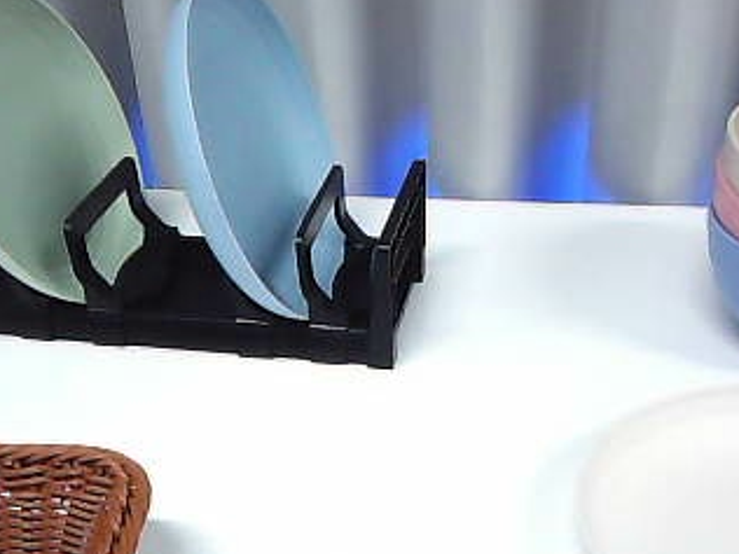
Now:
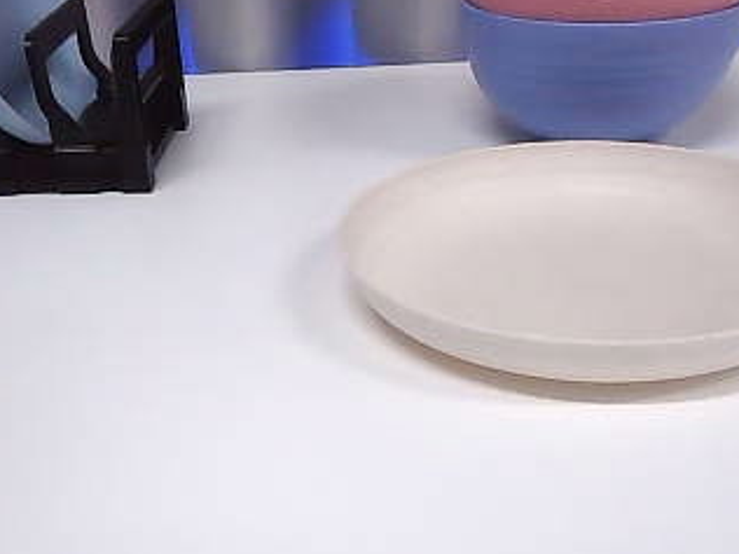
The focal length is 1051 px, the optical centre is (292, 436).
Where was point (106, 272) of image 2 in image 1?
[354, 471]
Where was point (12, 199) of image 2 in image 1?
[267, 362]
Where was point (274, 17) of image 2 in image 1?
[513, 145]
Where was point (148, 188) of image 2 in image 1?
[390, 364]
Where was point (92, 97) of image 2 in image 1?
[340, 258]
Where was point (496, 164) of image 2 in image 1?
[729, 400]
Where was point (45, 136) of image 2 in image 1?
[302, 314]
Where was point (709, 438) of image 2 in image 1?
out of view
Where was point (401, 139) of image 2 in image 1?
[630, 315]
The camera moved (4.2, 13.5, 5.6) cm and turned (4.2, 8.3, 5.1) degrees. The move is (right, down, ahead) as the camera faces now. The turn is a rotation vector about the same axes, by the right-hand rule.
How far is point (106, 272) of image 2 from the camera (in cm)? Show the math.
In image 1: (354, 471)
Lens distortion: small
With the camera's turn undone = (354, 471) rotated by (-4.2, -8.3, -5.1) degrees = (208, 550)
Shift in y = 550 - 272 = 278 px
Pixels from centre = 550 - 436 = 114 px
Depth = (focal length * move down - pixels from centre * move ahead) / shift = (1051 * 13.5 - 114 * 5.6) / 278 = (14188.5 - 638.4) / 278 = 13550.1 / 278 = 48.7 cm
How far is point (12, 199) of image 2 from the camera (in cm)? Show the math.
In image 1: (267, 362)
Lens distortion: small
With the camera's turn undone = (267, 362) rotated by (-4.2, -8.3, -5.1) degrees = (110, 448)
Shift in y = 448 - 199 = 249 px
Pixels from centre = 448 - 436 = 12 px
Depth = (focal length * move down - pixels from centre * move ahead) / shift = (1051 * 13.5 - 12 * 5.6) / 249 = (14188.5 - 67.2) / 249 = 14121.3 / 249 = 56.7 cm
